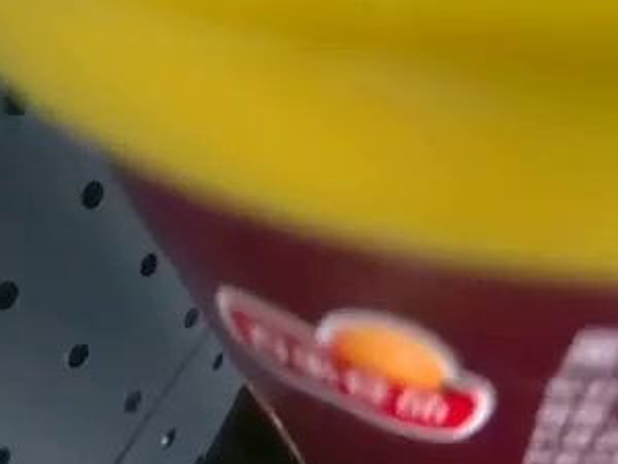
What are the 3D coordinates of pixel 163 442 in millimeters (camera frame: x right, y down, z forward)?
(-38, 56, 184)

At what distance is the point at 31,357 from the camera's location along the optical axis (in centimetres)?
13.6

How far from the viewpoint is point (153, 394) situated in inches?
6.77

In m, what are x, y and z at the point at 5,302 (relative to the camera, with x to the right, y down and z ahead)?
(-0.053, 0.013, 0.128)

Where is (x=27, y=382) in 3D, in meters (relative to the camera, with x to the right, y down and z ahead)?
(-0.053, 0.029, 0.136)

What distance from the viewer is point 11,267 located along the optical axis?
0.127 meters

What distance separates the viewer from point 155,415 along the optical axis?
17.5 cm

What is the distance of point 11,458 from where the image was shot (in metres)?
0.138

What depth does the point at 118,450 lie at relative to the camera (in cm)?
16.5

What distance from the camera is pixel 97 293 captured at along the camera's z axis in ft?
0.480

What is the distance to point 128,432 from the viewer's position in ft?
0.549

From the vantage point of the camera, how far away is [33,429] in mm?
141
